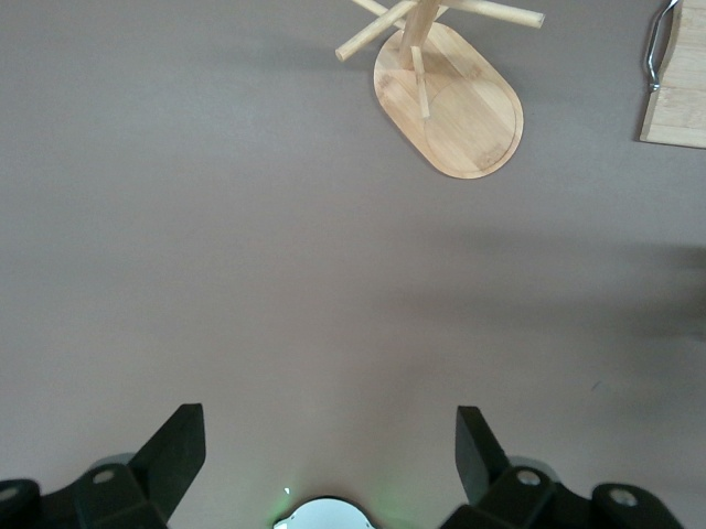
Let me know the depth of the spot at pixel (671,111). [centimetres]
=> 54.0 centimetres
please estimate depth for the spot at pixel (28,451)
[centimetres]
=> 70.9 centimetres
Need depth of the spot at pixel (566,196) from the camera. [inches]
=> 23.0 inches
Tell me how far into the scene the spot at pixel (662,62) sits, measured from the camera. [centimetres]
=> 53.6 centimetres
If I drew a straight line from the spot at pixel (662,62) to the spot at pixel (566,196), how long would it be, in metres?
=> 0.195 metres
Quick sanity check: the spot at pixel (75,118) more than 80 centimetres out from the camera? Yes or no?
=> no
